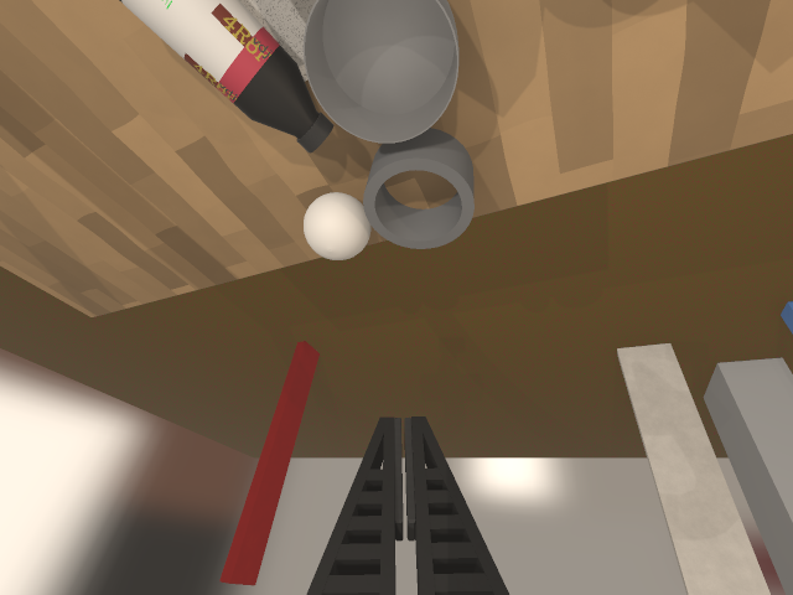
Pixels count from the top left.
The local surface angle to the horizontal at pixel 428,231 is 90 deg.
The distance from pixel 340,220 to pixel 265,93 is 114 millimeters.
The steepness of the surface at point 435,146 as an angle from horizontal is 90 deg.
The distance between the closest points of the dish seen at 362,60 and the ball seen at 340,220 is 74 millimeters.
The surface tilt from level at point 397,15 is 0 deg.
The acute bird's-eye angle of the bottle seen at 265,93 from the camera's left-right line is 49 deg.
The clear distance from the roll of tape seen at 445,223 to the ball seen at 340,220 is 8 millimeters.
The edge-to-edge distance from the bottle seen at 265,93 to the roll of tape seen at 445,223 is 44 millimeters.
